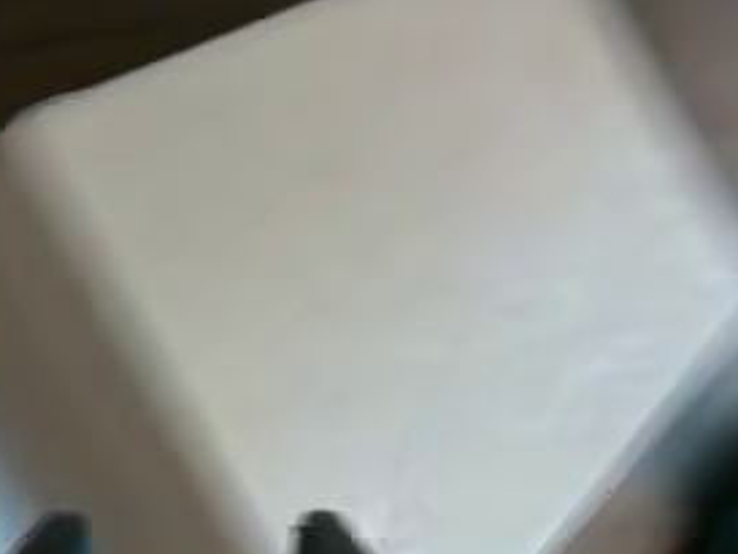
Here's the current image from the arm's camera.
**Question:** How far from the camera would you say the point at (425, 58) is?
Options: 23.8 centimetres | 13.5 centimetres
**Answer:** 23.8 centimetres

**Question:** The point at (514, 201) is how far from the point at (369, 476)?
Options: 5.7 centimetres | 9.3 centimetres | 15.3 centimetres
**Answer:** 9.3 centimetres

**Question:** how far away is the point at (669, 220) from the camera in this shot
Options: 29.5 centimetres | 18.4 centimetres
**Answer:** 29.5 centimetres

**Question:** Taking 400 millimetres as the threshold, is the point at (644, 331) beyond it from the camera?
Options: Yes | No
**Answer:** No

